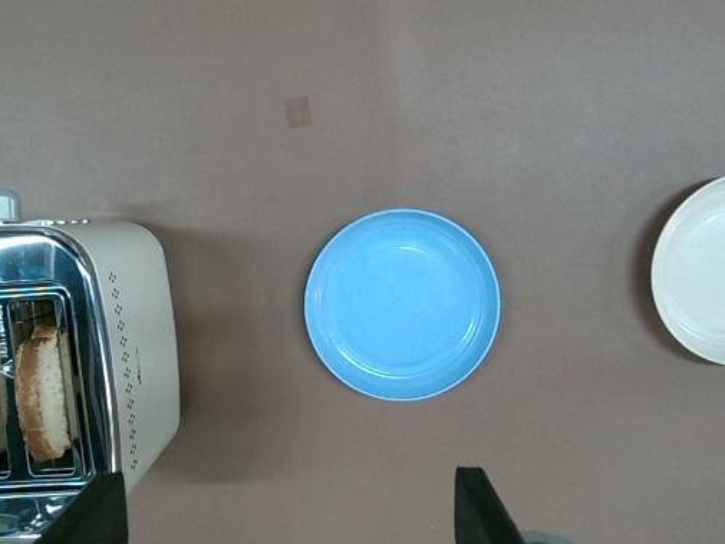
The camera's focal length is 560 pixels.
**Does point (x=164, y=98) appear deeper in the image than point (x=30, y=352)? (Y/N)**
Y

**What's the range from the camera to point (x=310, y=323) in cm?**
57.2 cm

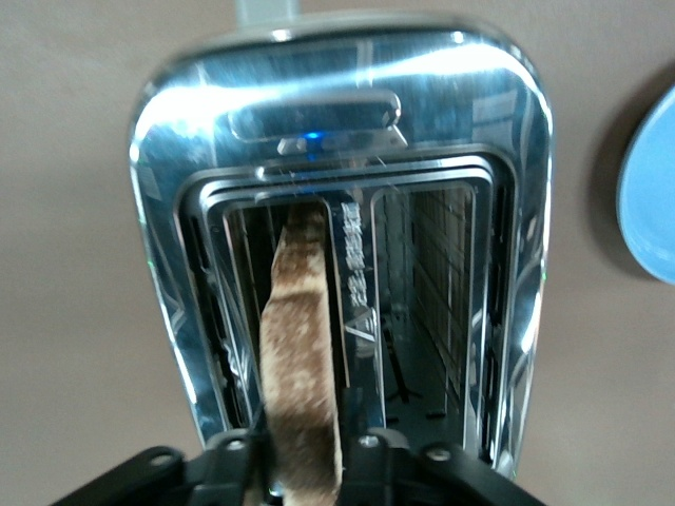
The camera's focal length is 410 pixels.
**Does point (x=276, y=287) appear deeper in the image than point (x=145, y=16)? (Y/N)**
N

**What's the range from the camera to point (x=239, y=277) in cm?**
15.3 cm

